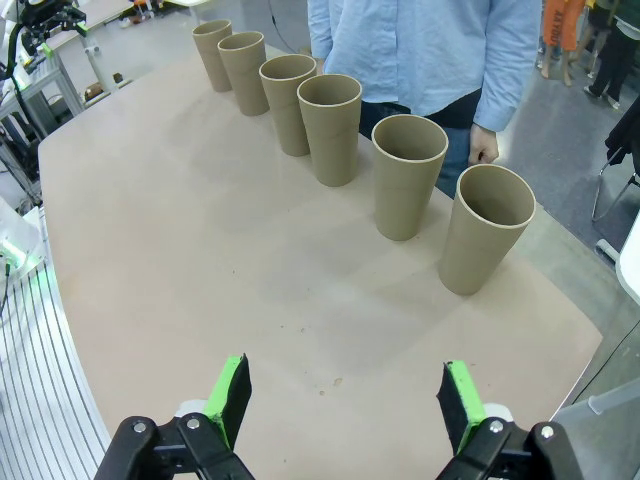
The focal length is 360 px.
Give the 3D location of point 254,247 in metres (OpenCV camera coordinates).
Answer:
(-0.095, -0.003, 0.510)

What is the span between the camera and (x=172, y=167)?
62.7 cm

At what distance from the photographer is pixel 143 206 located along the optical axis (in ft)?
1.902

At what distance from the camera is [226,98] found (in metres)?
0.742

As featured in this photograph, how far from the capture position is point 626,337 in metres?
1.142

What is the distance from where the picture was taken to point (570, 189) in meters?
1.639

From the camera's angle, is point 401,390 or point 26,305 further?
point 26,305

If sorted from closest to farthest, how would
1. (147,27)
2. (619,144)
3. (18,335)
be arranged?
(18,335), (619,144), (147,27)

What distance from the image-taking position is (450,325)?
16.52 inches

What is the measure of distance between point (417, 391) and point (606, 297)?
1477mm

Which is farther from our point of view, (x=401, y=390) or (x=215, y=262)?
(x=215, y=262)

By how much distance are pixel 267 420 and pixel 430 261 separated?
0.291 meters

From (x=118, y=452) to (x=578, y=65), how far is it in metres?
3.847

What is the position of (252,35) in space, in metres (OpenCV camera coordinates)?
(-0.132, -0.411, 0.600)

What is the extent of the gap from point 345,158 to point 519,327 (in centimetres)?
33.7

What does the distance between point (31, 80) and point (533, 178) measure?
305.4 cm

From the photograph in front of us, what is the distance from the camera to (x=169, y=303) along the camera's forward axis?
1.548 ft

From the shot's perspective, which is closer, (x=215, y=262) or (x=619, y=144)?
(x=215, y=262)

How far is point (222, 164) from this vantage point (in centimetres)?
61.8

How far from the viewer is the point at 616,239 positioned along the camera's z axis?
4.710 feet

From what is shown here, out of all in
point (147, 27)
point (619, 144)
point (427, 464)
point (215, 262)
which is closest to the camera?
point (427, 464)

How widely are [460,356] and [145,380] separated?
15.70 inches

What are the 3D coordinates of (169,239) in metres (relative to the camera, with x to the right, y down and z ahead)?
(-0.239, -0.016, 0.534)
